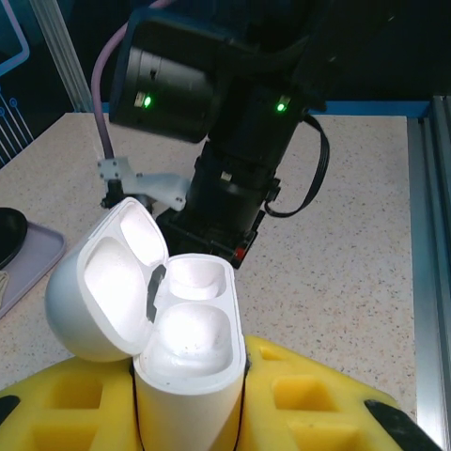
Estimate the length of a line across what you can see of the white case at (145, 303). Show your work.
Physical size ≈ 4.4 cm
Edges: (90, 234), (238, 420)
Size in the image = √((238 - 90)² + (420 - 234)²) = 238 px
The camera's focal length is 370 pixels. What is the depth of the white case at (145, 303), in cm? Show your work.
Depth = focal length × physical size / size in the image = 370 × 4.4 / 238 = 6.8 cm
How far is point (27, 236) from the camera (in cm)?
53.4
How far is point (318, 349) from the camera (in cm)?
33.5
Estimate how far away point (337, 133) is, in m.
0.58
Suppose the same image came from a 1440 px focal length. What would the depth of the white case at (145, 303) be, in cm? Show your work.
Depth = focal length × physical size / size in the image = 1440 × 4.4 / 238 = 26.6 cm
